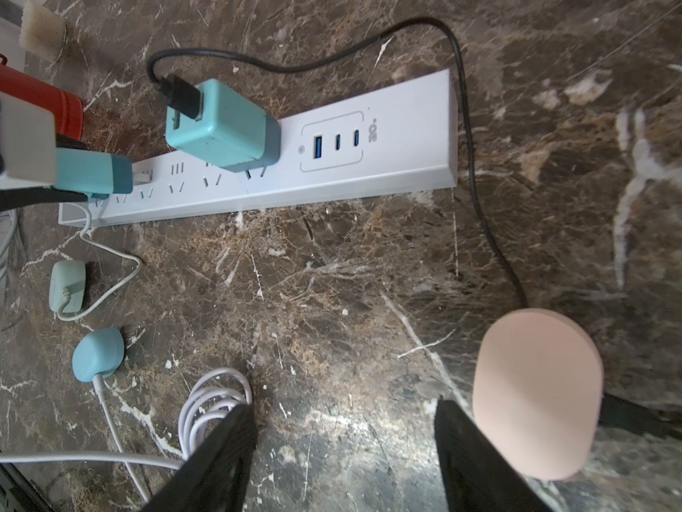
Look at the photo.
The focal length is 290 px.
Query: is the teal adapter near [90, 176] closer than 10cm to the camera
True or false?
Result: false
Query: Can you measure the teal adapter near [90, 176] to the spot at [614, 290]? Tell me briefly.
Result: It's about 30.7cm.
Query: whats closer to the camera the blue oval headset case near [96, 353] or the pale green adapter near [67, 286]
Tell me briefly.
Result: Going with the blue oval headset case.
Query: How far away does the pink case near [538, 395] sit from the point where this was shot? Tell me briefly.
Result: It's roughly 10.8cm from the lens.
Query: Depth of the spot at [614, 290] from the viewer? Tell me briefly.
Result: That's 11.9cm.
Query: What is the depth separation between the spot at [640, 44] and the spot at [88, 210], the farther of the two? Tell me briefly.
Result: The spot at [88, 210] is 17.4cm farther back.
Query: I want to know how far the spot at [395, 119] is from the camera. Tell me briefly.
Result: 13.7cm from the camera.
